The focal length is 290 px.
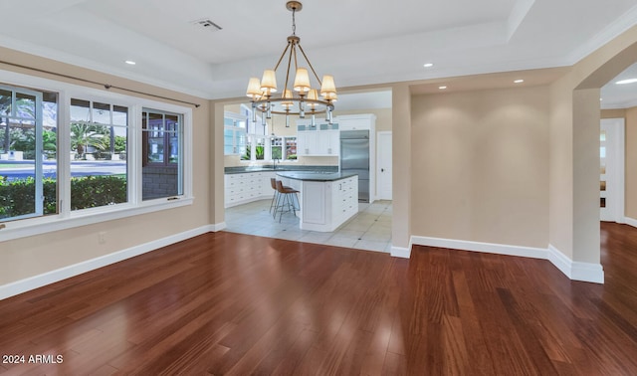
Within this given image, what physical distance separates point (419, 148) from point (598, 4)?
2446mm

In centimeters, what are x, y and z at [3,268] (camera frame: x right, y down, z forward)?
(-293, 74, 270)

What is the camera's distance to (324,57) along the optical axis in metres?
3.52

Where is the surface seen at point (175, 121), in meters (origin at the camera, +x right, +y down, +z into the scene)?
(-2.26, -1.05, 4.58)

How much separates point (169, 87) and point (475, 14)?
3.95 metres

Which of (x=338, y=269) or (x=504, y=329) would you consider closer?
(x=504, y=329)

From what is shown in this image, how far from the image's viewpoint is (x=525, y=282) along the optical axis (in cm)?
310

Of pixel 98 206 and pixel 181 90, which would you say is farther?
pixel 181 90

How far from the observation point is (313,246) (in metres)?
4.40

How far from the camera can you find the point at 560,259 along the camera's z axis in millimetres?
3416

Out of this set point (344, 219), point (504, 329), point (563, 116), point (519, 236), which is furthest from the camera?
point (344, 219)

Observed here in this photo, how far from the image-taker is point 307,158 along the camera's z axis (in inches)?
369

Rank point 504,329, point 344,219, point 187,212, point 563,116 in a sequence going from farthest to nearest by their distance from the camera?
point 344,219, point 187,212, point 563,116, point 504,329

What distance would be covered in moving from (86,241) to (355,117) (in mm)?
6812

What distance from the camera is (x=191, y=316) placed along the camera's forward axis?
2406 millimetres

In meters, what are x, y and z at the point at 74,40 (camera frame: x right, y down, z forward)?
(-2.32, -1.40, 2.75)

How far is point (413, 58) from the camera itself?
125 inches

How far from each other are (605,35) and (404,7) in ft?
5.58

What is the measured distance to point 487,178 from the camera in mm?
4039

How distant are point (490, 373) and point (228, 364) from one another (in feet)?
5.30

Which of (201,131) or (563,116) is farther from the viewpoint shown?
(201,131)

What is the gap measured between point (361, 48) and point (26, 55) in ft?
11.0

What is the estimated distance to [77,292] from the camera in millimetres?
2820
